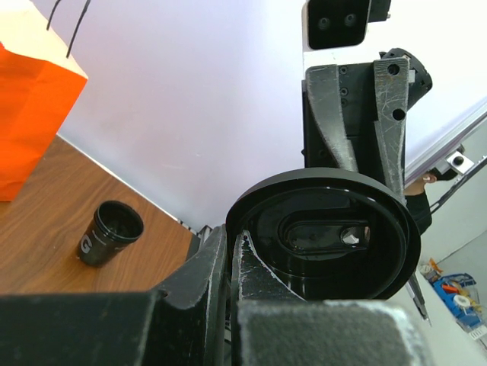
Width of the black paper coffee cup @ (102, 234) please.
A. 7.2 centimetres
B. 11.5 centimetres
A
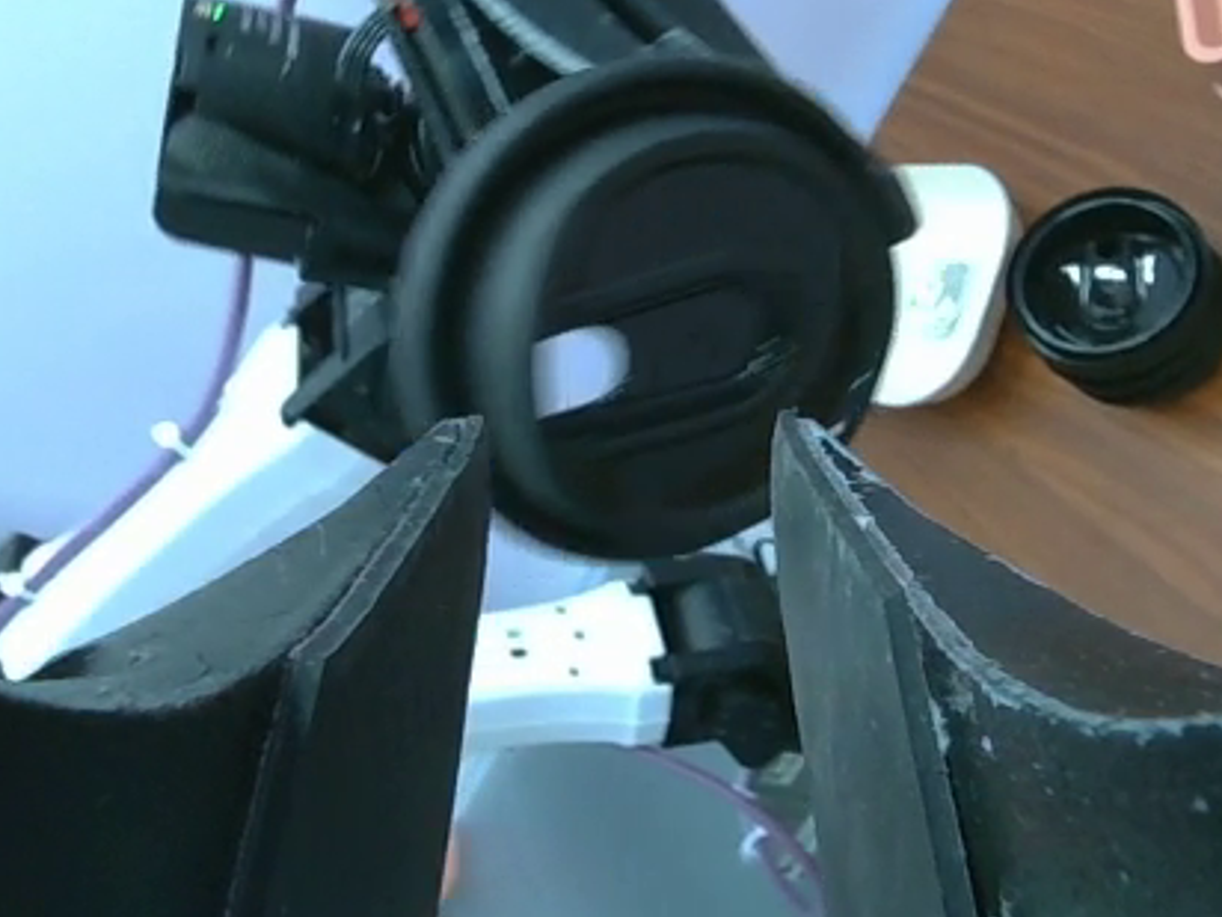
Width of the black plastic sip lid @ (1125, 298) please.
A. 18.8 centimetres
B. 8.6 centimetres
B
